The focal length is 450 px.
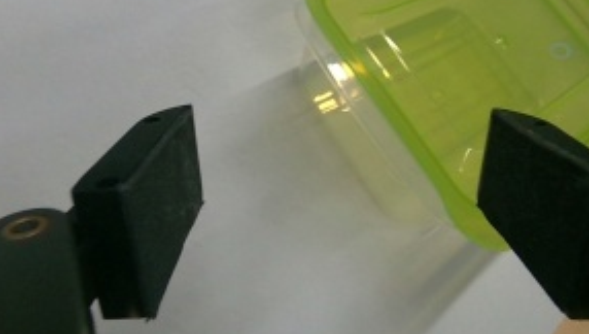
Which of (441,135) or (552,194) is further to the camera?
(441,135)

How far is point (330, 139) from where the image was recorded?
184mm

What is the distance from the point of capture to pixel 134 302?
0.233 feet

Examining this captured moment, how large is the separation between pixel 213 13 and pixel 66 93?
0.07 meters

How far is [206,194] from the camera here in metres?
0.16

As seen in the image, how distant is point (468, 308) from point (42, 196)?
15.6 centimetres

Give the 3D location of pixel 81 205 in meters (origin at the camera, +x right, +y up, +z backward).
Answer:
(-0.032, -0.006, -0.067)

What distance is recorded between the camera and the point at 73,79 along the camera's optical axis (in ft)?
0.52

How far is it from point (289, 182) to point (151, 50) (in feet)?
0.24

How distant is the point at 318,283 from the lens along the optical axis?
15.7cm

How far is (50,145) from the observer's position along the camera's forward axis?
0.15 m

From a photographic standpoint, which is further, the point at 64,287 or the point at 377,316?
the point at 377,316

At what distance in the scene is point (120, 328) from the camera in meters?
0.13

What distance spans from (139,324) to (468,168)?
145 mm

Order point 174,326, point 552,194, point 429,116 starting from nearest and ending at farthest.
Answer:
point 552,194 → point 174,326 → point 429,116

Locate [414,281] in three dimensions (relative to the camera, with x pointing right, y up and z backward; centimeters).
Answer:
(4.6, -4.3, -17.0)

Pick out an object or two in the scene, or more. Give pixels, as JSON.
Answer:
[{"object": "container", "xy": [476, 73]}]

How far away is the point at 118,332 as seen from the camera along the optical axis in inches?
5.20
